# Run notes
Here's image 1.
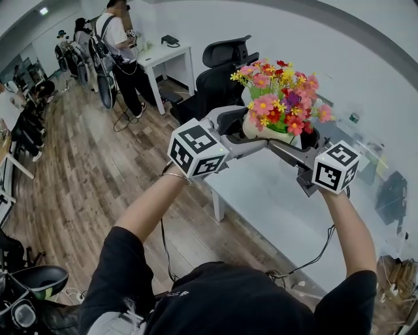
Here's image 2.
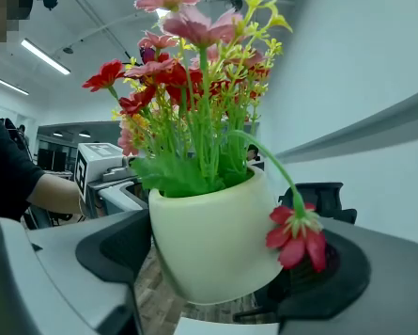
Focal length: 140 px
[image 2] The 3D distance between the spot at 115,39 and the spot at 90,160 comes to 330.2 centimetres.
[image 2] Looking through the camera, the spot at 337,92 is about 66.3 centimetres away.
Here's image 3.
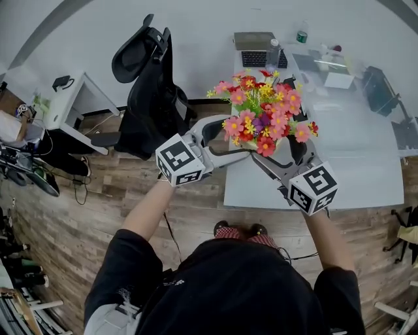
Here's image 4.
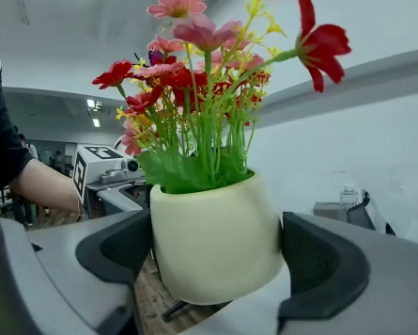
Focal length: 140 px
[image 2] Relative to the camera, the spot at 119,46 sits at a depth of 194.2 centimetres.
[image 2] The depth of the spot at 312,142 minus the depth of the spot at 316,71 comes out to 29.9 centimetres.
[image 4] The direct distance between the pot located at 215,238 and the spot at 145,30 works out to 304.0 centimetres.
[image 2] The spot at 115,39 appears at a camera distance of 177.9 centimetres.
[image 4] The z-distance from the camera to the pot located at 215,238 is 6.3 centimetres.
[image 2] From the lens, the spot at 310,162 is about 137.9 centimetres away.
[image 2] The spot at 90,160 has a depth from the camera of 15.9 centimetres.
